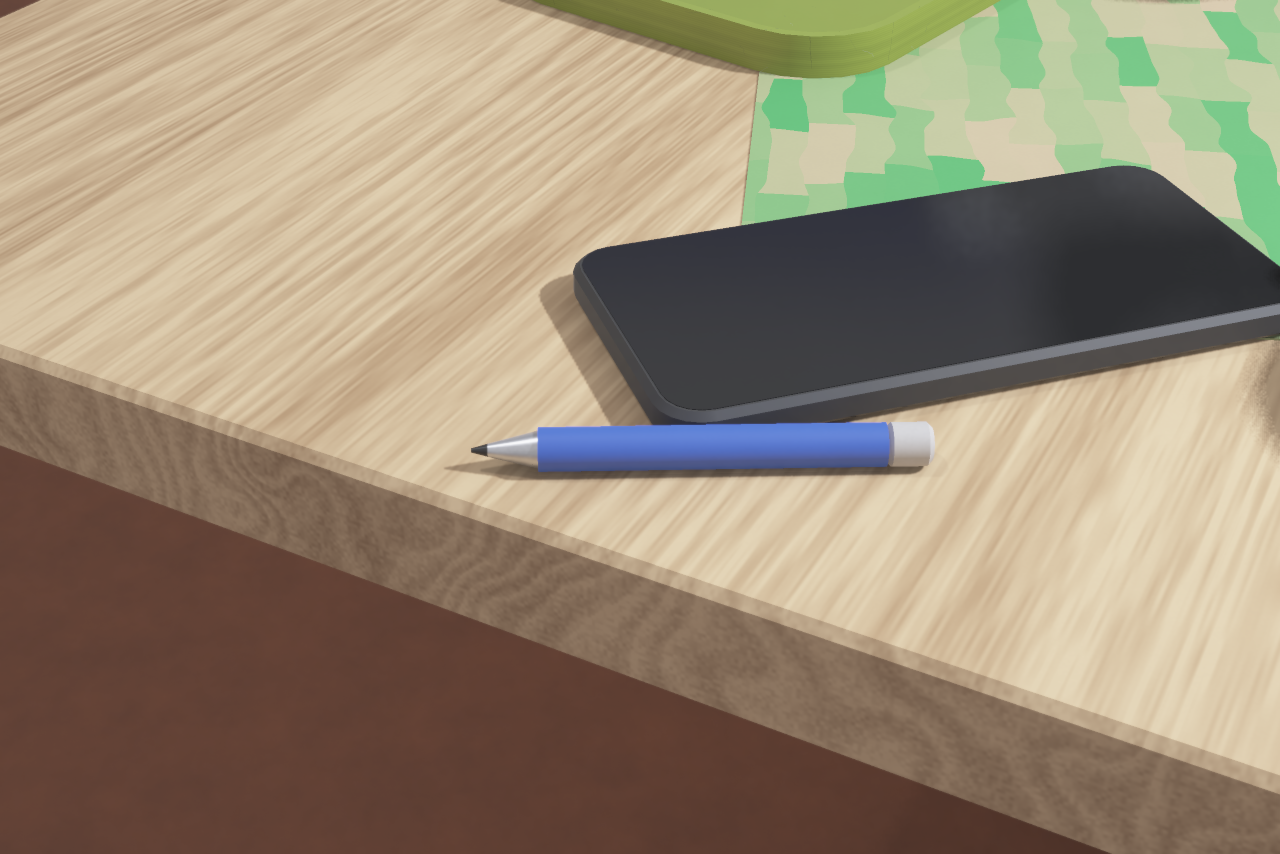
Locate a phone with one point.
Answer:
[923,298]

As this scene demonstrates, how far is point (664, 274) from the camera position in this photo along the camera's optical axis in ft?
1.269

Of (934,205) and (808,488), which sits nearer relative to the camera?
(808,488)

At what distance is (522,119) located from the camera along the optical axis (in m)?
0.474

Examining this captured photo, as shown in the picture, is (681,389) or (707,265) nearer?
(681,389)

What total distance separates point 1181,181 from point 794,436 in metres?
0.165

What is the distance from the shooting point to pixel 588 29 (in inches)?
20.76

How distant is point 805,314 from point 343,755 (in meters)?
1.037

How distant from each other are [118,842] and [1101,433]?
3.512 feet

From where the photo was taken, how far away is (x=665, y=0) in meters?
0.511

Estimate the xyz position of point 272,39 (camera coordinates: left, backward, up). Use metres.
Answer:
(0.110, -0.521, 0.116)

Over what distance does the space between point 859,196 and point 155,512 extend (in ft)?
4.142

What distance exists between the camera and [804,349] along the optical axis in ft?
1.184

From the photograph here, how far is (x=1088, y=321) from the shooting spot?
37.0 centimetres

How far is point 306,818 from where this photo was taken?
1.284 metres

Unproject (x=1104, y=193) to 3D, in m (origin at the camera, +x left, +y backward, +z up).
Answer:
(-0.112, -0.419, 0.056)

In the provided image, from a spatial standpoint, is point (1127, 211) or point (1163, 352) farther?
point (1127, 211)

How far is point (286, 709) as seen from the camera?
1.378 m
